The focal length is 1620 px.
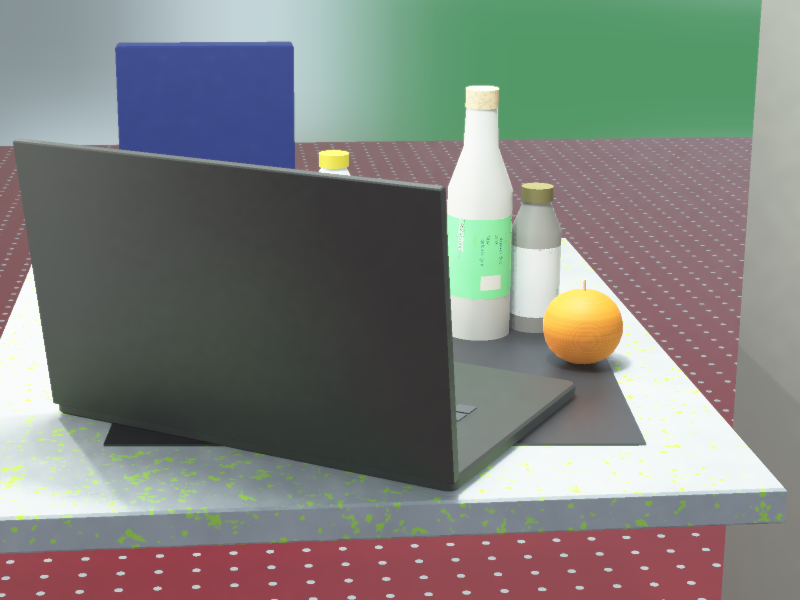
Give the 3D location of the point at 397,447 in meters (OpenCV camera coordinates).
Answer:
(-0.002, 0.106, 1.164)

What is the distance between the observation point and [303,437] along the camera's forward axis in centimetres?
120.1

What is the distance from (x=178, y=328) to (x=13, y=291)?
2925 mm

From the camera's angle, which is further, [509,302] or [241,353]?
[509,302]

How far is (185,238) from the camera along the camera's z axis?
1182 mm

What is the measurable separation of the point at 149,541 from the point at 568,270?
75.4 cm

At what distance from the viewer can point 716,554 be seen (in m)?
2.58

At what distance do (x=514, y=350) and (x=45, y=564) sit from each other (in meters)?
1.29

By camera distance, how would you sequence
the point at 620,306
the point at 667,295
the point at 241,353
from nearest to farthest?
the point at 241,353 → the point at 620,306 → the point at 667,295

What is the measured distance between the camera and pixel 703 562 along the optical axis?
255.3 cm

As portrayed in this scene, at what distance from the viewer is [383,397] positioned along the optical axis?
115.3 cm

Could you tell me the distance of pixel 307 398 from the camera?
1.19 m

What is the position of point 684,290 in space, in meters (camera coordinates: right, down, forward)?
(0.718, -0.024, 4.089)

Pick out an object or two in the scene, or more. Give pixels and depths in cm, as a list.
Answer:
- bottle (534, 258): 151.4 cm

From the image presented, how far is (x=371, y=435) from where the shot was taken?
1.17 m

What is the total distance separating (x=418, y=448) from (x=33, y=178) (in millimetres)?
359

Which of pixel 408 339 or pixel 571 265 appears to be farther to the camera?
pixel 571 265

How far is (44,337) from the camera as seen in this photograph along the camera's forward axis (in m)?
1.29
